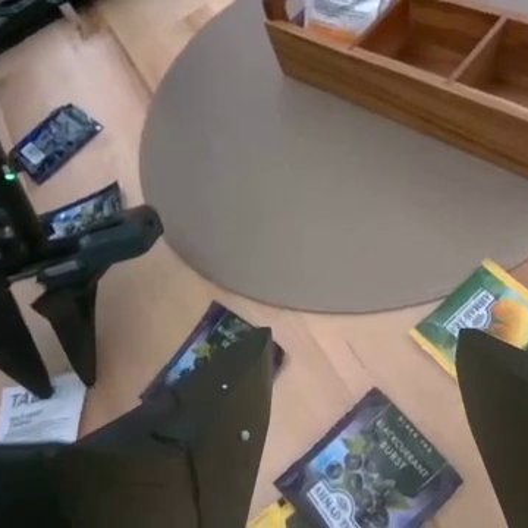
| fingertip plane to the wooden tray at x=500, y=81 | 26cm |
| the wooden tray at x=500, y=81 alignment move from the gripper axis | right by 11cm / up by 6cm |
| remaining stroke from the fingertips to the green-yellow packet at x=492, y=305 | 15cm |
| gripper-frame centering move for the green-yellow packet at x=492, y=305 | right by 8cm / down by 6cm |
